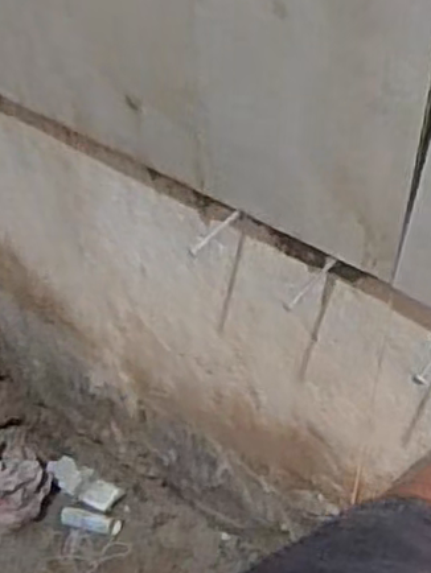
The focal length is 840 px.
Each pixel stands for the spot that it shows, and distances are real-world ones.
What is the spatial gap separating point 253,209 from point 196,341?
0.795 ft

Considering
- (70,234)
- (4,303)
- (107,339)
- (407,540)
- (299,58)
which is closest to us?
(407,540)

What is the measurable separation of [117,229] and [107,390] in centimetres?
31.5

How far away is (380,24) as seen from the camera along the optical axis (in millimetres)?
450

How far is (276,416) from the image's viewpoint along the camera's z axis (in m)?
0.809

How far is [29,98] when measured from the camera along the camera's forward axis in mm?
706

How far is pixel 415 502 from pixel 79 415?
941mm

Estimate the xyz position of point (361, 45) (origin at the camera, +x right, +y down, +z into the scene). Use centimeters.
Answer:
(7.6, -12.4, 46.7)

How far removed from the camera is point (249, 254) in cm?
66.8

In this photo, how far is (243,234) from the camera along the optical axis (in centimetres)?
65.1

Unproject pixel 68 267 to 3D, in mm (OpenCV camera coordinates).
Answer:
(-154, -19, 890)

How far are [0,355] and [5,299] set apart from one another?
0.213 m

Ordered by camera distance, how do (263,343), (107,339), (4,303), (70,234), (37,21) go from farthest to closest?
(4,303)
(107,339)
(70,234)
(263,343)
(37,21)

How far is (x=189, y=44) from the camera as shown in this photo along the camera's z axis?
0.543 meters

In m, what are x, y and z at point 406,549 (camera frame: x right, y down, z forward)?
(0.058, 0.080, 0.249)

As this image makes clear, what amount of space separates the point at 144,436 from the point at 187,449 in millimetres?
86

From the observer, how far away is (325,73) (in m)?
0.495

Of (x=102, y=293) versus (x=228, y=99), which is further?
(x=102, y=293)

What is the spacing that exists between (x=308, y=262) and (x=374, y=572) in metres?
0.388

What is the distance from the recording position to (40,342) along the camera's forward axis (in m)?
1.129

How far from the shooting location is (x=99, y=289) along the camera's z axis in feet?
2.892

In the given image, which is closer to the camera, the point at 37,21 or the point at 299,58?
the point at 299,58
